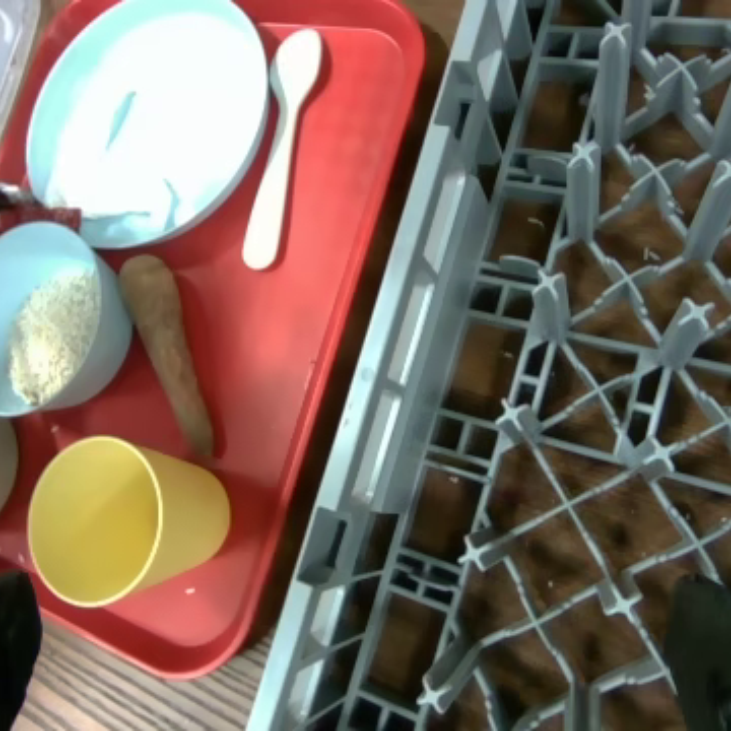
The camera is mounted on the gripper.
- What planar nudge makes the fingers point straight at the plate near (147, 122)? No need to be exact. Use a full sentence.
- Aiming the tool tip at the plate without moving forward requires 141 mm left and 35 mm up.
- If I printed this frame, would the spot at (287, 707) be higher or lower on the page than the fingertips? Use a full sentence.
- The spot at (287, 707) is lower in the frame.
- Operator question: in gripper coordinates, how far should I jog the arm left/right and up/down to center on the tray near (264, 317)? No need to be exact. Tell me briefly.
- Move the gripper 52 mm left and 65 mm down.
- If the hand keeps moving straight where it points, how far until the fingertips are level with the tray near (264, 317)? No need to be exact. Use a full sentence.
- The axial distance from the jaws to the tray near (264, 317) is 291 mm.
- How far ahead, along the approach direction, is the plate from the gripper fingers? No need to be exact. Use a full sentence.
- Along the gripper's pointing direction, the plate lies ahead of the fingertips by 400 mm.
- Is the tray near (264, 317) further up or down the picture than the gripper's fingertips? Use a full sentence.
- The tray near (264, 317) is further up in the picture.
